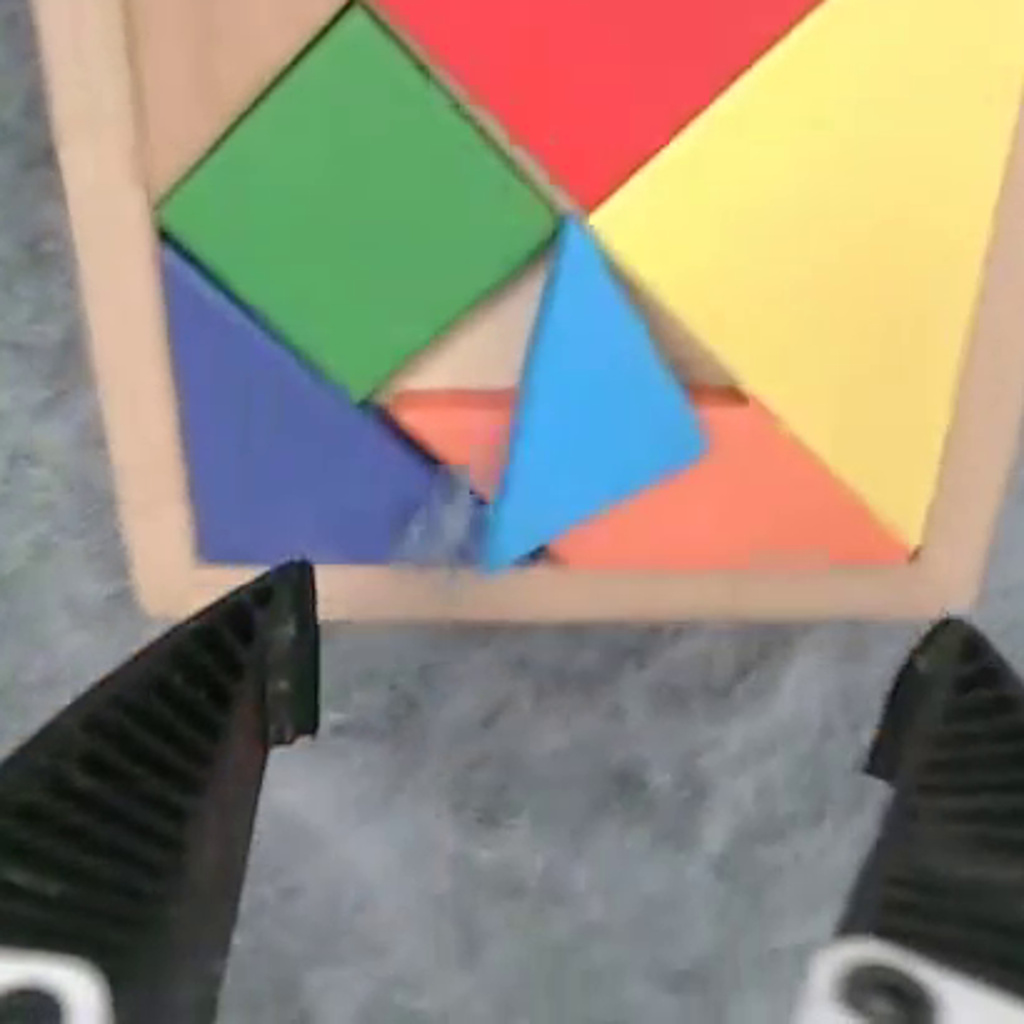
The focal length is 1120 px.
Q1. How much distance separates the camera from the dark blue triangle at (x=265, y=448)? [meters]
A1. 0.152 meters

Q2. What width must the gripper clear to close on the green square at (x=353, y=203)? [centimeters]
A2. 3.6 centimeters

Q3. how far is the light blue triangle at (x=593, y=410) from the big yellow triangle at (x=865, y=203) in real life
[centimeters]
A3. 4.1 centimeters

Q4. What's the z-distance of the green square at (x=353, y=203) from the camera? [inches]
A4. 5.3 inches

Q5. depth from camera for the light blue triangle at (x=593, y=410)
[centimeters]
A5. 14.7 centimeters

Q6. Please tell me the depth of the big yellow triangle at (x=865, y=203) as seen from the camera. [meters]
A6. 0.135 meters

